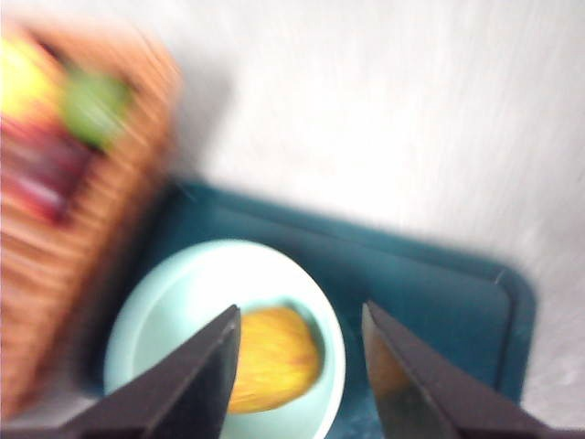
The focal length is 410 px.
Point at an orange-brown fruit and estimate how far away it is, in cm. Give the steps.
Pixel: (271, 357)
Opposite edges: (271, 409), (286, 307)
Size in the image = √((286 − 271)² + (409 − 307)²) = 103 px
True size ≈ 5.3 cm
Distance = focal length × true size / size in the image = 410 × 5.3 / 103 = 21.1 cm
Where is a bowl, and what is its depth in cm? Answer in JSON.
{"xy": [184, 310], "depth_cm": 25.0}
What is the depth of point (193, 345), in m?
0.096
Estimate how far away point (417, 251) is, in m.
0.258
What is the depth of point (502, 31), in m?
0.305
